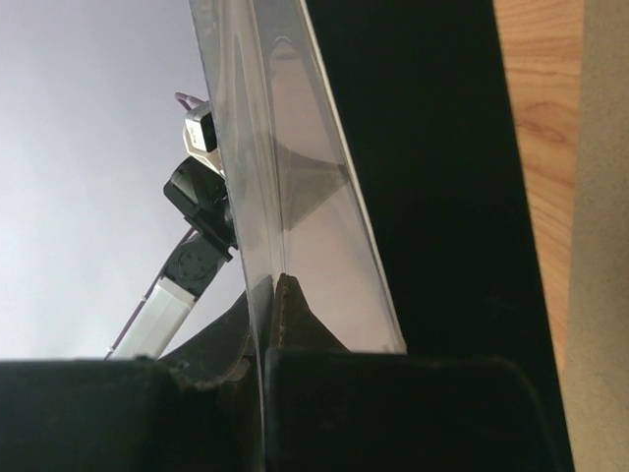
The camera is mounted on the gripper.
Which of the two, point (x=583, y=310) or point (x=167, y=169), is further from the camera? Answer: point (x=167, y=169)
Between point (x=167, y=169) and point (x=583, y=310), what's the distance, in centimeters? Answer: 75.8 cm
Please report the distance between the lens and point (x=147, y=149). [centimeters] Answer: 75.9 cm
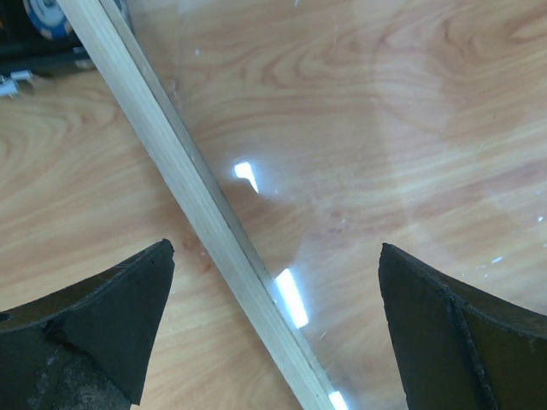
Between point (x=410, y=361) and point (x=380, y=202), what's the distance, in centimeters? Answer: 14.0 cm
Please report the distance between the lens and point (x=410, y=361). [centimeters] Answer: 11.3 cm
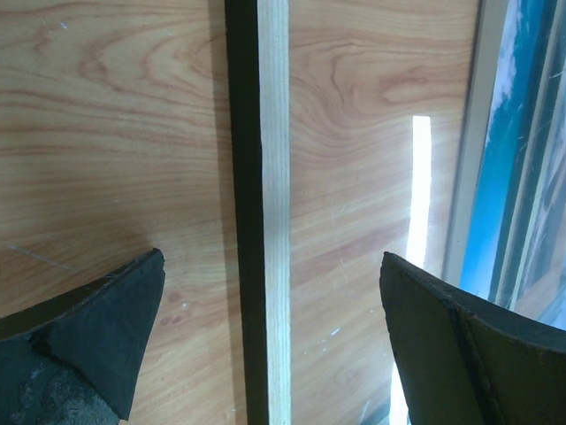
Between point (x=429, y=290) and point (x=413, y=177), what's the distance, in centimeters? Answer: 17.3 cm
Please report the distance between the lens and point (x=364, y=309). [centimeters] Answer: 26.5 cm
